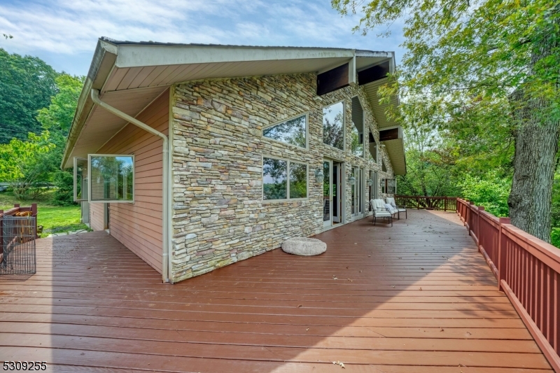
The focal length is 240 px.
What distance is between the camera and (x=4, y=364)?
185cm

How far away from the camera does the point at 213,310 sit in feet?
8.84

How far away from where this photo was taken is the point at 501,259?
3.19m

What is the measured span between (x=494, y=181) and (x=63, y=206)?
26344 millimetres

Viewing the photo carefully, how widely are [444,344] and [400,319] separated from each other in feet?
1.44

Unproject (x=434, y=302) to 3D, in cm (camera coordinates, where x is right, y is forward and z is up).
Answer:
(183, 286, -138)

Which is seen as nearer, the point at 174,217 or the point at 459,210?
the point at 174,217

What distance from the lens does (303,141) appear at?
6445 millimetres

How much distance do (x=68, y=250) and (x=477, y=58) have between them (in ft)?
29.4

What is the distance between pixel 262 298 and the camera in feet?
9.78

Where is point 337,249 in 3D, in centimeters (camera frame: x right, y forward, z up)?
(127, 536, -140)

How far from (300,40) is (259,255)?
5.92m

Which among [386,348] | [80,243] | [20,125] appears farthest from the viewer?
[20,125]

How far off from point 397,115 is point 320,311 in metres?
5.36

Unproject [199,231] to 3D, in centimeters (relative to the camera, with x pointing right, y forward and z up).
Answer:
(-127, 382, -72)

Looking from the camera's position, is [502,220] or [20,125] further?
[20,125]

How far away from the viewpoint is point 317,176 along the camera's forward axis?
6918mm

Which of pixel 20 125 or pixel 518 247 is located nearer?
pixel 518 247

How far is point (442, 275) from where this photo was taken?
148 inches

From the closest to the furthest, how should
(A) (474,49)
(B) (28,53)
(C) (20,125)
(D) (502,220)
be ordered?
(D) (502,220), (A) (474,49), (C) (20,125), (B) (28,53)

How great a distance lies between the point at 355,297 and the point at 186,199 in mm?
2701

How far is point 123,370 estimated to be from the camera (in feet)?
5.89

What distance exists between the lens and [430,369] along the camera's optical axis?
1.80 m
